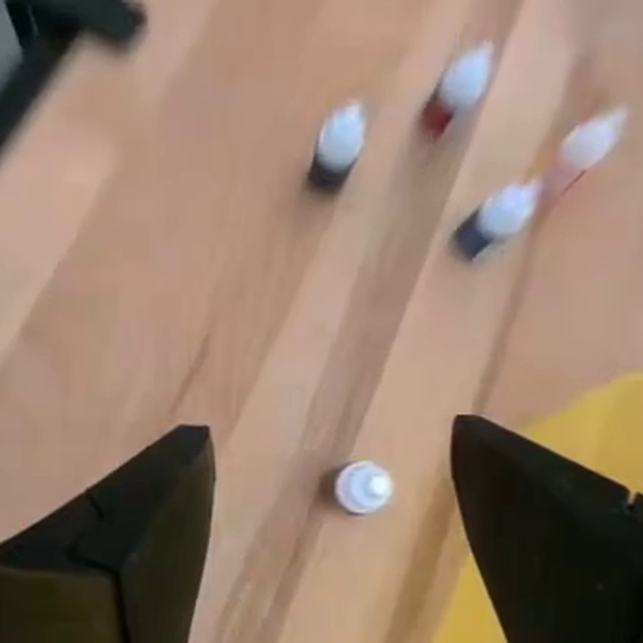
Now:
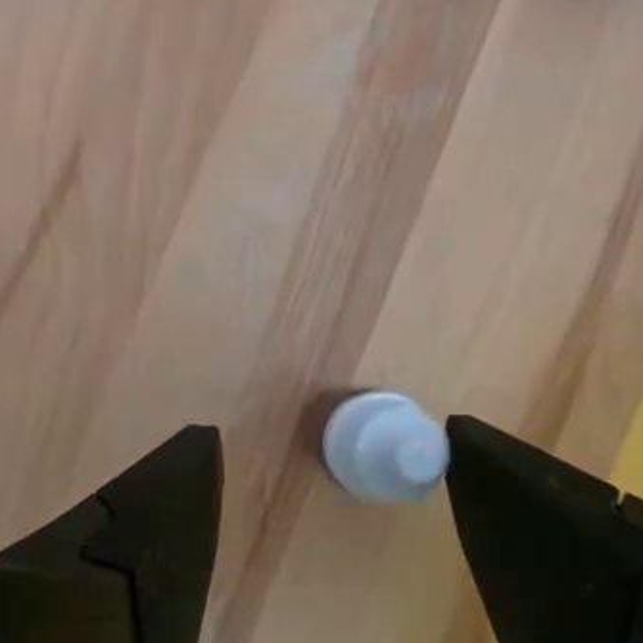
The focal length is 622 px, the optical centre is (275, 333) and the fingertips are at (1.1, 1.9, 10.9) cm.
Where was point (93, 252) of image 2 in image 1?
[213, 396]
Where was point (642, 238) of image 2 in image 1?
[500, 389]
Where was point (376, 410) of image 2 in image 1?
[361, 469]
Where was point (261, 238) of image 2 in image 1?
[297, 390]
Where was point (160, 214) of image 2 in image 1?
[247, 377]
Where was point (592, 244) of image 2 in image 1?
[473, 391]
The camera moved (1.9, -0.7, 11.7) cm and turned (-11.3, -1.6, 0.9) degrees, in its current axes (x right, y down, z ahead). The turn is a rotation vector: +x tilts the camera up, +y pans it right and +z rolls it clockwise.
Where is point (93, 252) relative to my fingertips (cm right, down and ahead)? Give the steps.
Match in image 1: (213, 396)
Lens distortion: small
Without the rotation = (213, 396) rotated by (11.3, 1.6, -0.9) degrees = (231, 274)
Parallax in x = 231 - 93 = 138 px
Pixels from centre = 231 - 275 = -44 px
Depth = (focal length * move right - pixels from centre * move ahead) / parallax = (622 * 1.9 - (-44) * 11.7) / 138 = (1181.8 - (-514.8)) / 138 = 1696.6 / 138 = 12.3 cm
Right of the camera = (x - centre x) * depth / focal length = (93 - 275) * 12.3 / 622 = -3.6 cm
Down from the camera = (y - centre y) * depth / focal length = (252 - 333) * 12.3 / 622 = -1.6 cm
Offset = (right, down, depth) - fingertips = (-3.6, -1.6, 12.3) - (1.1, 1.9, 10.9) = (-4.7, -3.5, 1.4) cm
If I closed now, would that point be between the fingertips? no
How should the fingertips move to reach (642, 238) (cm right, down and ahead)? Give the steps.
Match in image 1: (500, 389)
Lens distortion: small
Without the rotation = (500, 389) rotated by (11.3, 1.6, -0.9) degrees = (520, 262)
Parallax in x = 520 - 642 = -122 px
Pixels from centre = 520 - 275 = 245 px
Depth = (focal length * move right - pixels from centre * move ahead) / parallax = (622 * 1.9 - 245 * 11.7) / (-122) = (1181.8 - 2866.5) / (-122) = -1684.7 / (-122) = 13.8 cm
Right of the camera = (x - centre x) * depth / focal length = (642 - 275) * 13.8 / 622 = 8.1 cm
Down from the camera = (y - centre y) * depth / focal length = (238 - 333) * 13.8 / 622 = -2.1 cm
Offset = (right, down, depth) - fingertips = (8.1, -2.1, 13.8) - (1.1, 1.9, 10.9) = (7.0, -4.0, 2.9) cm
If I closed now, would that point be between the fingertips? no
